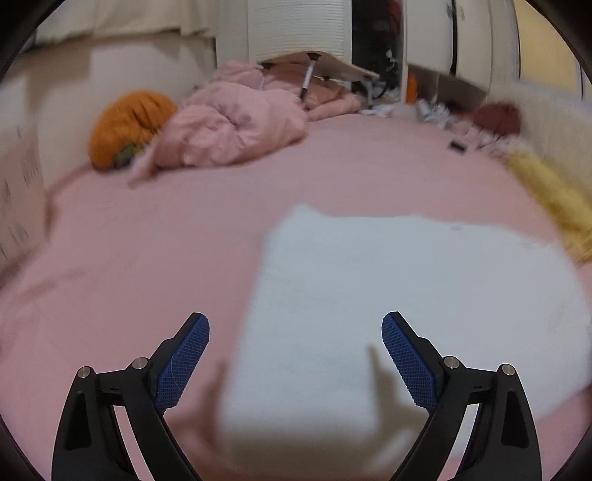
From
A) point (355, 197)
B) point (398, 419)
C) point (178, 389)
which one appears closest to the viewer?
point (178, 389)

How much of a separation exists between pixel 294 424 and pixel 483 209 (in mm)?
461

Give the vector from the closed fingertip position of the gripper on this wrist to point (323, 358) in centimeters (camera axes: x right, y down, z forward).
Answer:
(1.9, 3.9, 1.6)

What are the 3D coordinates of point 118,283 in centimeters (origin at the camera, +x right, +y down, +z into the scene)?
(-20.3, 3.6, 20.1)

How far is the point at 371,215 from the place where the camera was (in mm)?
300

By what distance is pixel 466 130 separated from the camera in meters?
0.87

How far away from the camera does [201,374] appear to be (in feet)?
0.47

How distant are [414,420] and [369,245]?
0.565 feet

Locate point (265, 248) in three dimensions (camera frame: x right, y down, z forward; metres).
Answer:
(-0.034, -0.004, 0.250)

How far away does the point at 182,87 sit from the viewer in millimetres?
969

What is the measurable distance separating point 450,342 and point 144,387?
0.656 feet

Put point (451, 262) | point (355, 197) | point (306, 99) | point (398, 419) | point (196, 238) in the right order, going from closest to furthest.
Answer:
point (398, 419) → point (451, 262) → point (196, 238) → point (355, 197) → point (306, 99)

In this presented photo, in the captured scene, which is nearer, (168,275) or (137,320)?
(137,320)

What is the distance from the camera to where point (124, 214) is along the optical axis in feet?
1.03

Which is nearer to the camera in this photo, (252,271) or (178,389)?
(178,389)

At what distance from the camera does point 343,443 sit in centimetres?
10.1

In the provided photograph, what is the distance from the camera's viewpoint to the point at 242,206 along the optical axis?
1.040 feet

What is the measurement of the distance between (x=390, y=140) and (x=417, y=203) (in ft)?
1.40

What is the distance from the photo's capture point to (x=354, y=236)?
0.795 ft

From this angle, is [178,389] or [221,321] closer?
[178,389]

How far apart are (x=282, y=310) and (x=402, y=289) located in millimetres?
107

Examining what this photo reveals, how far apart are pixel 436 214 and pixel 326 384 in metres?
0.30

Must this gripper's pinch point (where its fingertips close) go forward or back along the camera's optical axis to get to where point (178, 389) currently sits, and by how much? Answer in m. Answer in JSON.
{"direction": "back", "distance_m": 0.060}

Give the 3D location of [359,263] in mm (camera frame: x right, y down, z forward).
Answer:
(61, 11, 212)

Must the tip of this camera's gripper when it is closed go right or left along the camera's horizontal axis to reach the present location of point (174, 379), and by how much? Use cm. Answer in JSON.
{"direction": "left", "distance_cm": 4.7}

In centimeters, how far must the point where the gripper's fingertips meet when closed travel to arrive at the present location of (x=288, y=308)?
4.9

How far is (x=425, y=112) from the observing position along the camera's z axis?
3.475 feet
